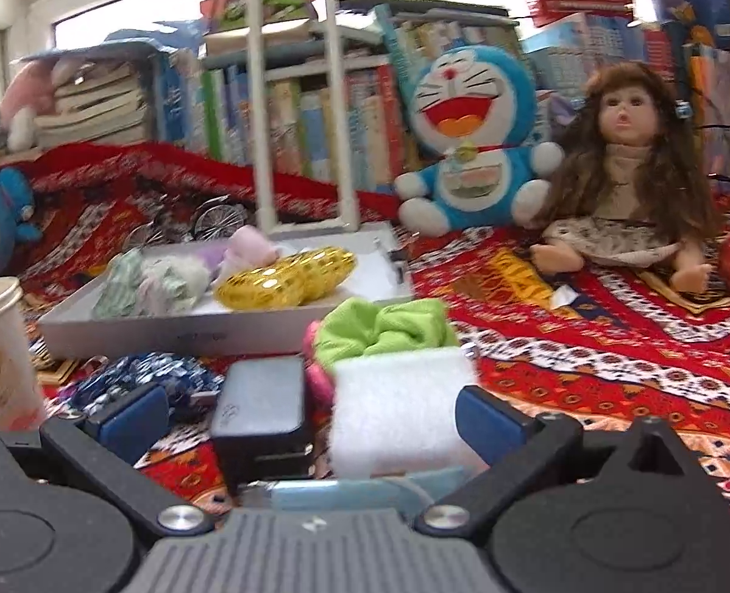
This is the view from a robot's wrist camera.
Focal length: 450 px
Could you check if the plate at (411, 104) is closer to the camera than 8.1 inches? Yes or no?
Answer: I can't find the plate in this picture.
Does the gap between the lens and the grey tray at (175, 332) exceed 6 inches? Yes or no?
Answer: yes
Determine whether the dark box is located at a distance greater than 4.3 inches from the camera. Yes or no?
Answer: yes
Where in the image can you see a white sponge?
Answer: (398, 414)
